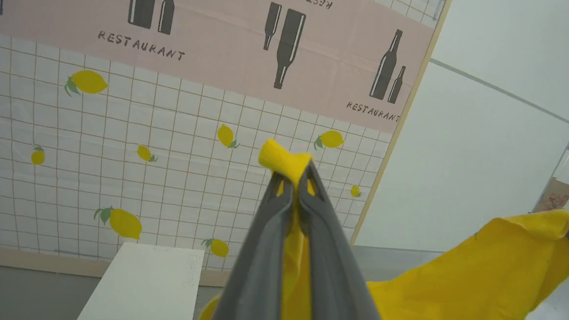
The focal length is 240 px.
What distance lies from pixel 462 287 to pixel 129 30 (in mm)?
692

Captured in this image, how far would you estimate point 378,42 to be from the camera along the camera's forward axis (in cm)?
59.2

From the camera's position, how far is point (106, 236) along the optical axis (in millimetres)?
629

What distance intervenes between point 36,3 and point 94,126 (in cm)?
25.5

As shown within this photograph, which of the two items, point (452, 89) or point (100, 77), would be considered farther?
point (452, 89)

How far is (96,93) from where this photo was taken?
19.76 inches

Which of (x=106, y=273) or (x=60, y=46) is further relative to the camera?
(x=106, y=273)

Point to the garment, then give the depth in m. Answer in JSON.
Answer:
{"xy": [463, 275], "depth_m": 0.265}

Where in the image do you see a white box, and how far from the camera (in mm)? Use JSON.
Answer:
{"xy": [139, 290], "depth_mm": 538}

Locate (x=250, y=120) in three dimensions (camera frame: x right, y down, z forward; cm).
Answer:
(-8.5, -9.9, 59.6)

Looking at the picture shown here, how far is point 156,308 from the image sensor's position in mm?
513

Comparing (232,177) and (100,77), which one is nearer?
(100,77)

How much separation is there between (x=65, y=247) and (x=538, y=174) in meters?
1.968

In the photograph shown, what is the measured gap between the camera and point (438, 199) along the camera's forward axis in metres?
1.068

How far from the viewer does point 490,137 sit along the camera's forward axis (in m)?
1.002

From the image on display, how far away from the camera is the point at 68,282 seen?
2.081 feet

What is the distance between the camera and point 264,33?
53.1cm

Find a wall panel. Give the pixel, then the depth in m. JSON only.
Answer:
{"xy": [169, 143], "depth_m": 0.574}

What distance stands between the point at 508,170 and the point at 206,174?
1.362m

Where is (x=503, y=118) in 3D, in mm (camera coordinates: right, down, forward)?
(945, -178, 981)
